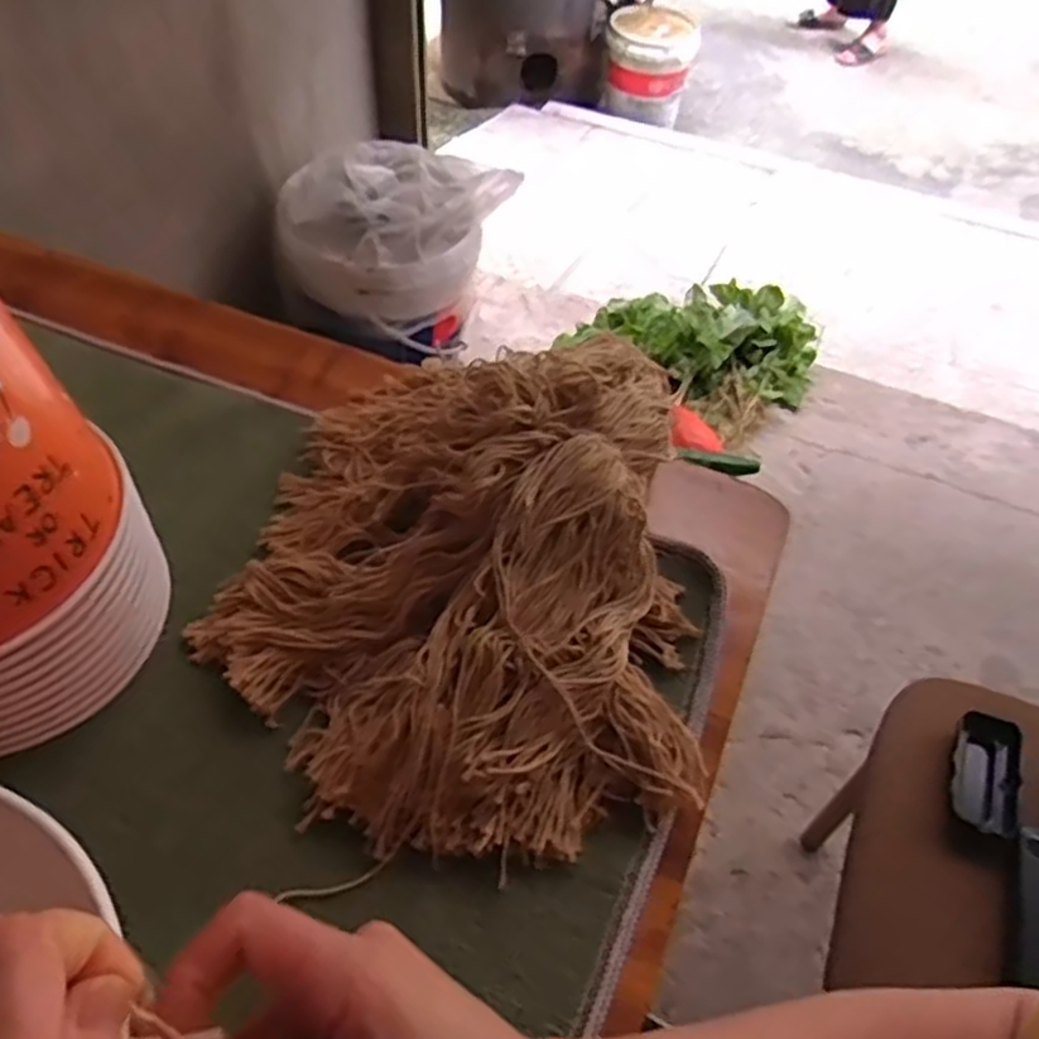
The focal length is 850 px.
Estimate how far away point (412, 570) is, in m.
0.389
